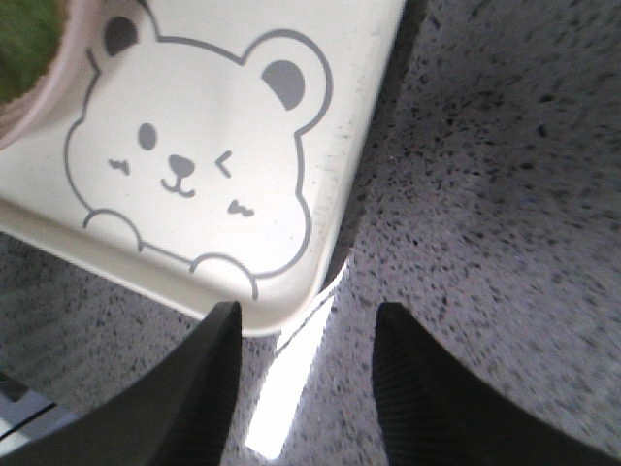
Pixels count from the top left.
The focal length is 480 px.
What left-right shift would put the TCP in line with the tray?
left: 4.6 centimetres

What's the camera's distance to the tray?
18.6 centimetres

